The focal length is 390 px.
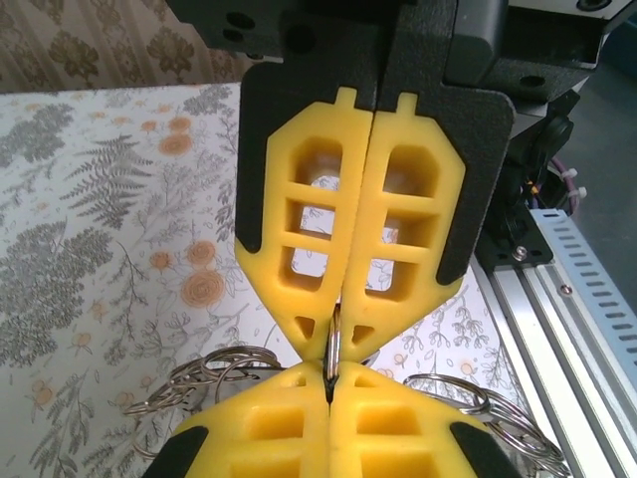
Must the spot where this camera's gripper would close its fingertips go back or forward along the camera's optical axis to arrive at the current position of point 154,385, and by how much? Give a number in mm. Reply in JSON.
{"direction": "forward", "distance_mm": 209}

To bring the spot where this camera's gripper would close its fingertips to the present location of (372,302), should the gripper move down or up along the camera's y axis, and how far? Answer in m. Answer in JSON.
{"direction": "up", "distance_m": 0.020}

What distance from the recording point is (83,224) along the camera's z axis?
0.40 metres

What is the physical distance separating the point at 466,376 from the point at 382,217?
0.28 meters

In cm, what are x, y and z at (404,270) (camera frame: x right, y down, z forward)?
(1.9, 0.7, 9.1)

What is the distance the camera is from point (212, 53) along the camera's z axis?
58.4 centimetres

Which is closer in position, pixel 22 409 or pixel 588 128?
pixel 22 409

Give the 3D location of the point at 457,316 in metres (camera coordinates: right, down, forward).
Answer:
(0.119, 0.067, 0.341)

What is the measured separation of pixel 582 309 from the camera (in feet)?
1.14

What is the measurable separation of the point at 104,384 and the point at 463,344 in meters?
0.29

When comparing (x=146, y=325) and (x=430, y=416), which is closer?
(x=430, y=416)

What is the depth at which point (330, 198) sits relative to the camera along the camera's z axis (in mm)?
80

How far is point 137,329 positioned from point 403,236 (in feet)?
1.00

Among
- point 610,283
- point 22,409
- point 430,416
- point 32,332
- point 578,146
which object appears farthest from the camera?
point 578,146

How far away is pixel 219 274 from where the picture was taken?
0.36 meters

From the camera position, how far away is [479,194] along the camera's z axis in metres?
0.08

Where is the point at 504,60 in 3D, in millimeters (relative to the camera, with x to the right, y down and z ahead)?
(44, -43, 92)

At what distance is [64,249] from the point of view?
1.248 ft

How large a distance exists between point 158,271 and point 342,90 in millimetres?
337

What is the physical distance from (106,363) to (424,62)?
0.34 metres

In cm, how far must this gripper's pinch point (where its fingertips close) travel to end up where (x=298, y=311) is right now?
2.0

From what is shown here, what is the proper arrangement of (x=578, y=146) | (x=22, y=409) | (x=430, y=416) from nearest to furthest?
(x=430, y=416) < (x=22, y=409) < (x=578, y=146)

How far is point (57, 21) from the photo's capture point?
1.735ft

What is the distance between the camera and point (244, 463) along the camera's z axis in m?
0.06

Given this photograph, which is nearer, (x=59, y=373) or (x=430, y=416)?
(x=430, y=416)

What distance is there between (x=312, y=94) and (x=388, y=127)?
1.6 centimetres

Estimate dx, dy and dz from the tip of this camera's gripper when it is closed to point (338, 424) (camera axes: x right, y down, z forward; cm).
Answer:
(0.1, -0.4, -3.0)
